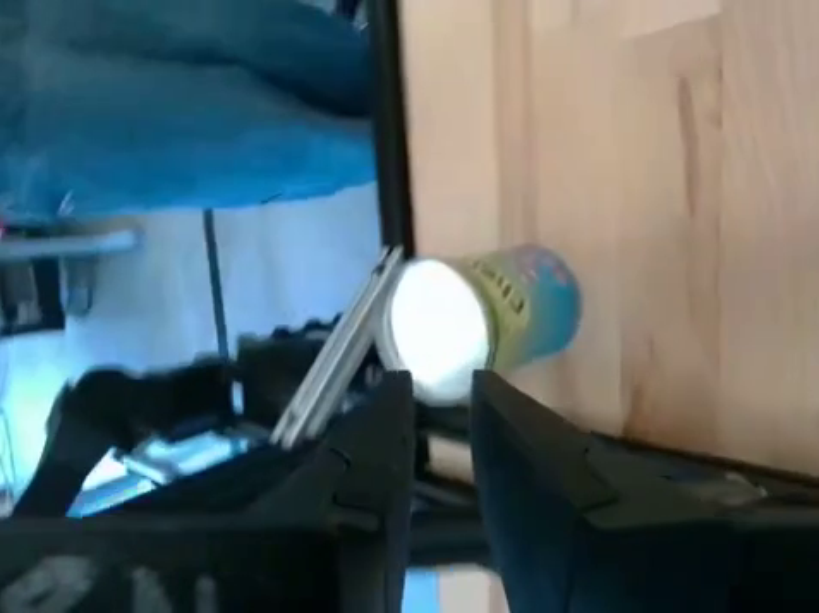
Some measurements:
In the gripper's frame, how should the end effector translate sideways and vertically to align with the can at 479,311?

Right by 2.6 cm; down by 3.5 cm.

